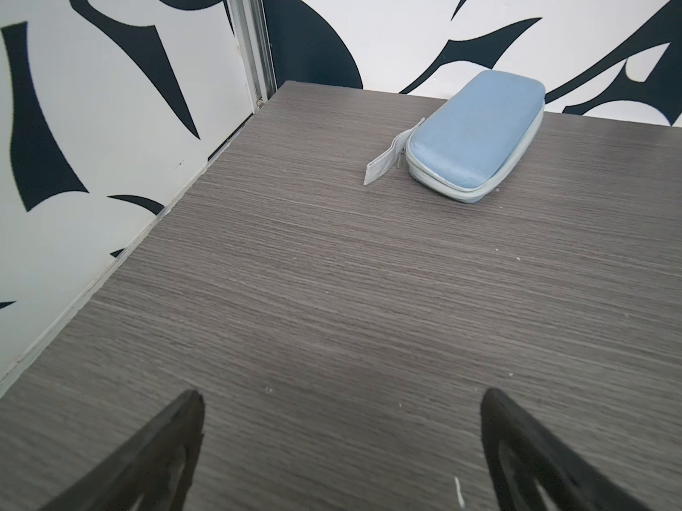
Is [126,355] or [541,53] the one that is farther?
[541,53]

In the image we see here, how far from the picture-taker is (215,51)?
33.8cm

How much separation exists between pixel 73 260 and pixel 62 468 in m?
0.164

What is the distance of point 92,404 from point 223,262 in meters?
0.105

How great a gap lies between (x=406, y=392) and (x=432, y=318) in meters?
0.048

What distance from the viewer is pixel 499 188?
264 mm

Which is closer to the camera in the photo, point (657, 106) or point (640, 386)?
point (640, 386)

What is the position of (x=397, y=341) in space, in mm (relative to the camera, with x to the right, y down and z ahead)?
(34, 48, 175)

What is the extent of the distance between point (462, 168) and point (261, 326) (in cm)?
19.1

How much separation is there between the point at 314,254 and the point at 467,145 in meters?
0.154

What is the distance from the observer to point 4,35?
17.1 centimetres

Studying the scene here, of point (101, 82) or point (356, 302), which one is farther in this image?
point (101, 82)

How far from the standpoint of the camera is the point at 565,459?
0.067 meters

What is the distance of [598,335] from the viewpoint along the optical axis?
179mm

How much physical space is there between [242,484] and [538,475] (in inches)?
4.75

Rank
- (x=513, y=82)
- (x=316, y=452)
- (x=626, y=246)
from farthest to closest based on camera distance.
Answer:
1. (x=513, y=82)
2. (x=626, y=246)
3. (x=316, y=452)

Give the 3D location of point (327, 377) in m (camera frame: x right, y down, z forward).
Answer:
(-0.008, 0.064, 0.161)

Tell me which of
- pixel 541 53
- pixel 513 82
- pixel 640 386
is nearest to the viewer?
pixel 640 386

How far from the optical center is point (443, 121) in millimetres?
258

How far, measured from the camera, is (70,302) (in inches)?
9.32

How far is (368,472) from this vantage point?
13.6 cm

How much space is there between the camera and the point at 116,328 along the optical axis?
0.181 m

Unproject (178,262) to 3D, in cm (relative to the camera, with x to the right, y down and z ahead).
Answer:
(-12.5, 0.5, 21.4)
